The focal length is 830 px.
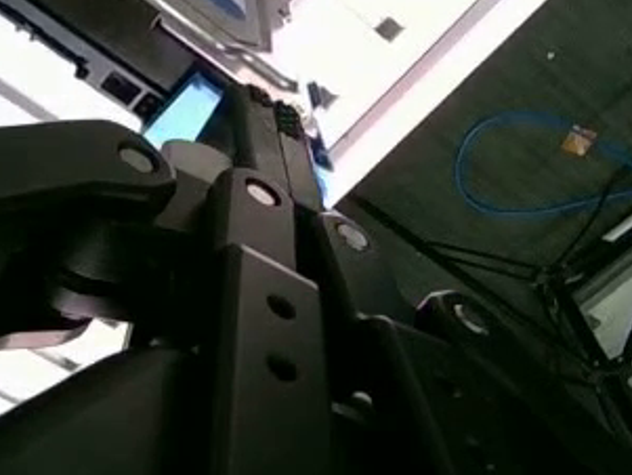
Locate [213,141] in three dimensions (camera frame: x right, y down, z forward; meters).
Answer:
(-0.020, -0.018, 0.155)

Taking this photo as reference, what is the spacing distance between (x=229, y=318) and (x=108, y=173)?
1.15 inches

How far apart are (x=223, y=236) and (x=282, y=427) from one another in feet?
0.114

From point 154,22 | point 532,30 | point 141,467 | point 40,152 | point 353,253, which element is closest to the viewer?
point 141,467

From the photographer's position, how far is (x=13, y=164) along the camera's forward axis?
9.6 centimetres

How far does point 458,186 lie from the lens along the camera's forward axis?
1.399 m

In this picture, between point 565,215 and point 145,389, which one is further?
point 565,215

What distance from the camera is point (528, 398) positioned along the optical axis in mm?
109

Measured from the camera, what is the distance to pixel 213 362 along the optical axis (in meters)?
0.084

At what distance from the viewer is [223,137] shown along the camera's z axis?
150 millimetres

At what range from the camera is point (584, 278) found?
57.17 inches

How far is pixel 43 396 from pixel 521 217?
1425mm

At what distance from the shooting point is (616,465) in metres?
0.106

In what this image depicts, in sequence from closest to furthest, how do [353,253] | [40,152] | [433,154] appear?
[40,152]
[353,253]
[433,154]

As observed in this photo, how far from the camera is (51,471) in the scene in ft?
0.224

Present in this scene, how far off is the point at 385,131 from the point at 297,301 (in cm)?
28.2

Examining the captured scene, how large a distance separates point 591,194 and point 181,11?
4.433 feet

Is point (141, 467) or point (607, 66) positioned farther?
point (607, 66)

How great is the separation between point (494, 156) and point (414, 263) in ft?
0.756

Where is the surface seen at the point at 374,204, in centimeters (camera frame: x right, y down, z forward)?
(9.3, -5.5, 140.1)

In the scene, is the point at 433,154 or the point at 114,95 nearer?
the point at 114,95

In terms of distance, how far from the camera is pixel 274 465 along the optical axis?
0.243 feet

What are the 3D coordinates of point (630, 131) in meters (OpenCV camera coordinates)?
(0.489, -0.169, 1.379)
